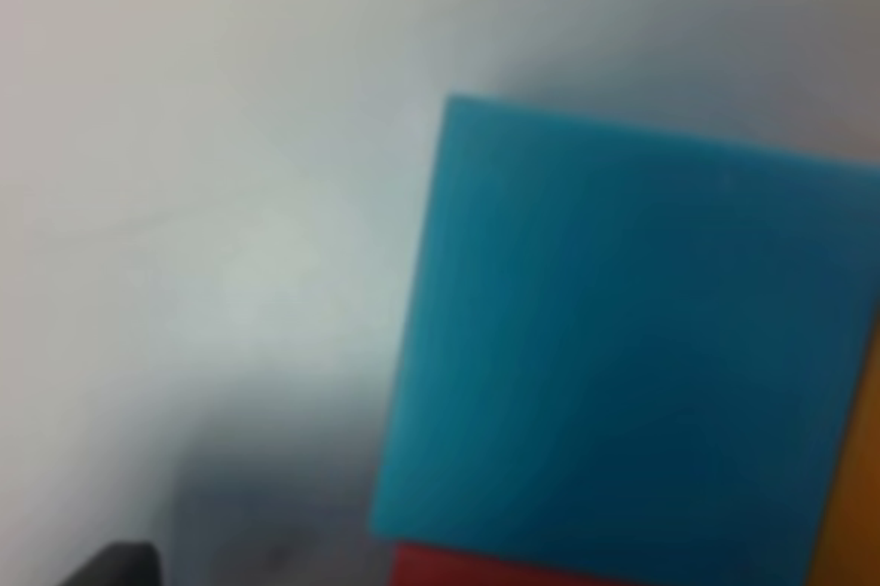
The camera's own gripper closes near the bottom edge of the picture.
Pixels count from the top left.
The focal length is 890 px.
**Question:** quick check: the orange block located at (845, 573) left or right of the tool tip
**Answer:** Right

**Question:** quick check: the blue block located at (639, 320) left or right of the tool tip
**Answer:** Right

